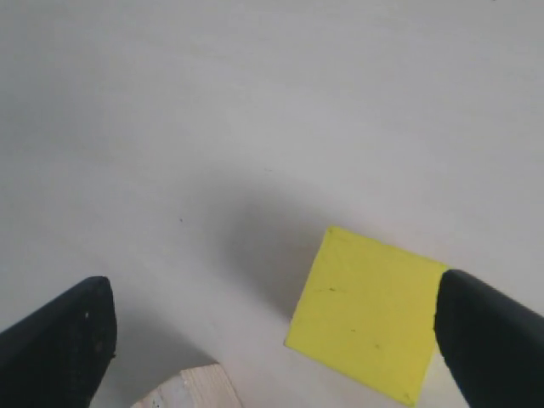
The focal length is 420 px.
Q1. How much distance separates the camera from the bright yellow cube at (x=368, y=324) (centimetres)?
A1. Roughly 18.3 cm.

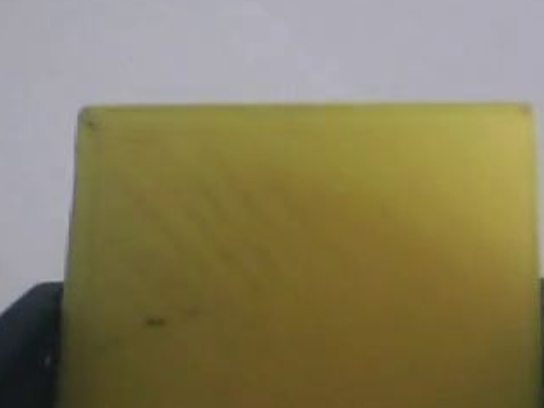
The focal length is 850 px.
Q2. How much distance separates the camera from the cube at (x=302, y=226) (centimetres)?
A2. Roughly 10.5 cm.

